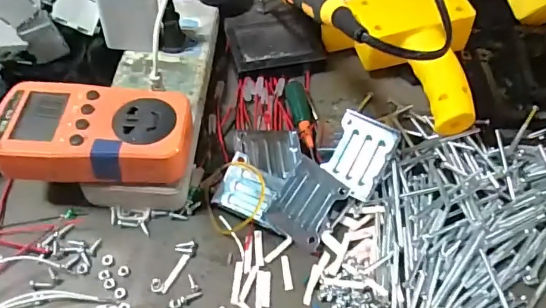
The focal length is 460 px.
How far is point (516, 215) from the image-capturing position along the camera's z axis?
35.2 centimetres

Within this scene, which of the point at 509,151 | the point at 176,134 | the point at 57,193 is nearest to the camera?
the point at 176,134

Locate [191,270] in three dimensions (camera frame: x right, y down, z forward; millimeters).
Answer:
(-56, 80, 314)

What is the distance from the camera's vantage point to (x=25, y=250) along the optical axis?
12.29 inches

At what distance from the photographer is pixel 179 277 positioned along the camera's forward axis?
310 mm

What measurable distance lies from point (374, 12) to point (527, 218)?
21.5 cm

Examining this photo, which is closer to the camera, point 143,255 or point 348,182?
point 143,255

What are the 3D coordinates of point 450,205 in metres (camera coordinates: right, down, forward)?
(0.132, 0.038, 0.345)

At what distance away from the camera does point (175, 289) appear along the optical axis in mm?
305

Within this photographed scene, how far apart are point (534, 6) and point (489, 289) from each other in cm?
27.9

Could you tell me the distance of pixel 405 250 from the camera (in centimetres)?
32.7

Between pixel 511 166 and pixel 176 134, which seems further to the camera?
pixel 511 166

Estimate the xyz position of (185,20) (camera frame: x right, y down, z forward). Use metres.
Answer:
(-0.083, -0.125, 0.435)

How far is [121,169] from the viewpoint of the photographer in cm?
30.2

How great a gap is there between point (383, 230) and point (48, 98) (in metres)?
0.256

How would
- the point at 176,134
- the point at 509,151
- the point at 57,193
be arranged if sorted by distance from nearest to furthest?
the point at 176,134 → the point at 57,193 → the point at 509,151

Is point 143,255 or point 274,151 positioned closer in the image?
point 143,255

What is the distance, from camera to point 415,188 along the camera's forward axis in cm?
35.9

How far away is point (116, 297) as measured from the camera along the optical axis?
29.7cm

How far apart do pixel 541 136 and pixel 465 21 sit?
0.398 ft

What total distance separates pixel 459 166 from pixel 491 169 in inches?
1.07

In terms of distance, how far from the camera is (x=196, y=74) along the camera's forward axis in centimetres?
39.0

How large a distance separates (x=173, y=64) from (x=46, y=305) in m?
0.211
